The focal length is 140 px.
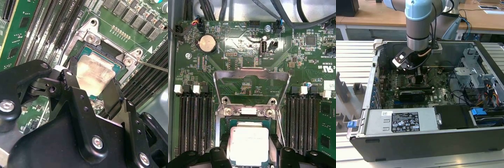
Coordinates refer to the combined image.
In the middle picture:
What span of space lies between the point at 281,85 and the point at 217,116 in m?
0.082

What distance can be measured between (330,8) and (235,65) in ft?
0.476

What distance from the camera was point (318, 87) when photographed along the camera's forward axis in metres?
0.169

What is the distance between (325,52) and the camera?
0.171 meters

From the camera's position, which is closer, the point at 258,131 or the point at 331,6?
the point at 258,131

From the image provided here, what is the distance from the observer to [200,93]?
5.92 inches

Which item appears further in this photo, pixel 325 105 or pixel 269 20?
pixel 269 20

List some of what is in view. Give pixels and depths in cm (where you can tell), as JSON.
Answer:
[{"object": "cpu cover", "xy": [251, 72]}, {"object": "green circuit board", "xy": [298, 59], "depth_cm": 16.9}]

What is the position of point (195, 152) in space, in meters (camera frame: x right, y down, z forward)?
(-0.043, 0.052, 0.100)

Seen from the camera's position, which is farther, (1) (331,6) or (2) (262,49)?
(1) (331,6)

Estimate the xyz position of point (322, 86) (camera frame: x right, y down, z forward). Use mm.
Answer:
(83, 3, 169)

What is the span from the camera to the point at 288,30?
0.170m

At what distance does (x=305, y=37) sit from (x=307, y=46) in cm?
1.1

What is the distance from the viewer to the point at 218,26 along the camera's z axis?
166 mm

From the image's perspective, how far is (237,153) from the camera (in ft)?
0.507

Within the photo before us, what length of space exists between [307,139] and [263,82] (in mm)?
83

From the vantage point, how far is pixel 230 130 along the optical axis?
156mm

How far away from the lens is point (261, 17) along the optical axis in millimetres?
182
